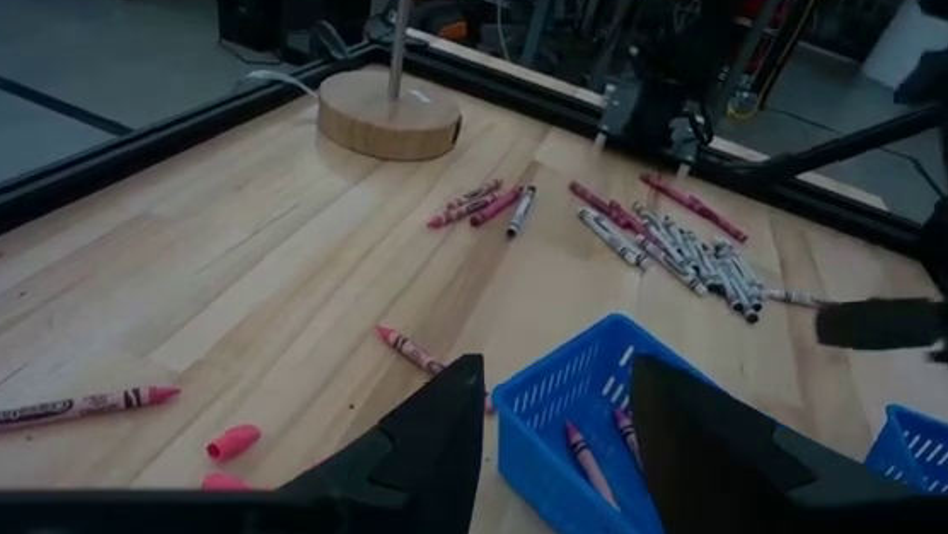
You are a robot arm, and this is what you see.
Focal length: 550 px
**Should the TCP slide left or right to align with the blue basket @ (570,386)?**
right

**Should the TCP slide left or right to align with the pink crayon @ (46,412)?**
left

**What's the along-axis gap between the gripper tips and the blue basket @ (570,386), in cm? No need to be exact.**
18

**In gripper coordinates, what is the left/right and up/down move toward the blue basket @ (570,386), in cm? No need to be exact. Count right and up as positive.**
(2, -11)

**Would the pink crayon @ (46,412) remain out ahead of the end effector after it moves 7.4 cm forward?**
Yes.

